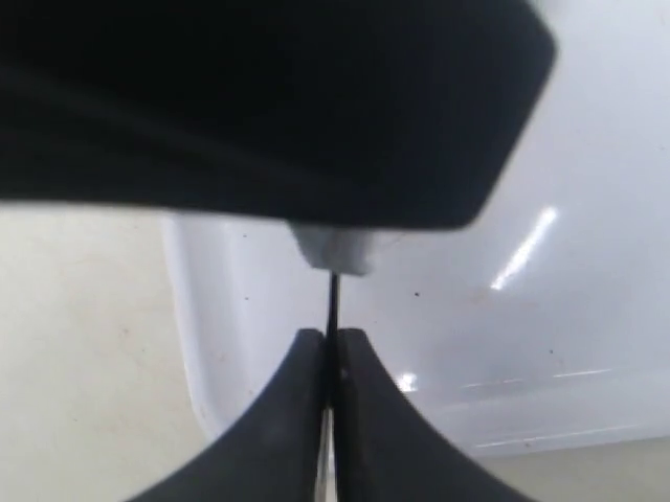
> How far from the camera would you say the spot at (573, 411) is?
Around 168 millimetres.
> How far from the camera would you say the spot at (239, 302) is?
Looks like 188 millimetres.
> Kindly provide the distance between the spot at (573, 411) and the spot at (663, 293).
It's about 47 millimetres.
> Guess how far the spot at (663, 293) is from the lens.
It's 164 millimetres away.
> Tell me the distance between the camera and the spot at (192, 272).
That's 189 millimetres.
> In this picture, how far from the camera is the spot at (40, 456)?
203 millimetres from the camera.
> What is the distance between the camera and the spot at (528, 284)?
Depth: 171 millimetres.
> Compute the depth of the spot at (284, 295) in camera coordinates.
Estimated at 185 millimetres.
